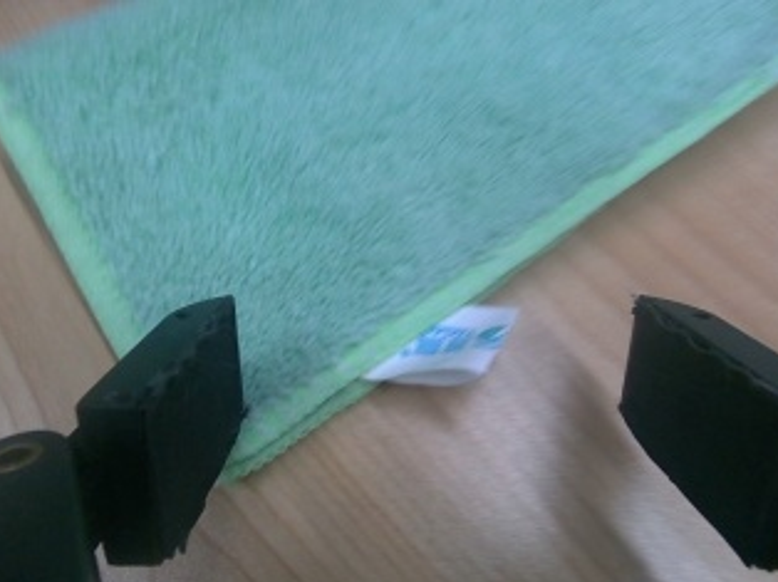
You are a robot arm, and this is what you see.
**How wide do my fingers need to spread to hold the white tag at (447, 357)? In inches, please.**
Approx. 0.5 inches

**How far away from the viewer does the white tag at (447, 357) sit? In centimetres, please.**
Approx. 11.2 centimetres

